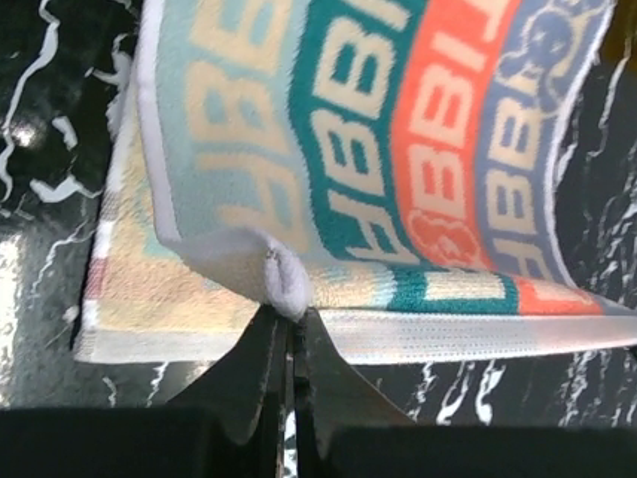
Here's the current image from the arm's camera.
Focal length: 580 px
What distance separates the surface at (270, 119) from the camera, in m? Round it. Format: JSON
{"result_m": 0.23}
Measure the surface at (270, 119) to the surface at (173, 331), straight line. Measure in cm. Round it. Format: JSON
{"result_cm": 10}
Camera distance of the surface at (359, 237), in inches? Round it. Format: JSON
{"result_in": 10}
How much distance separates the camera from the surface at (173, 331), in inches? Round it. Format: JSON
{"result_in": 9}
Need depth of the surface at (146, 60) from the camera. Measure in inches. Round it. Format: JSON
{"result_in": 8}
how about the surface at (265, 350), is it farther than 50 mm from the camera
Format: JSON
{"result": true}
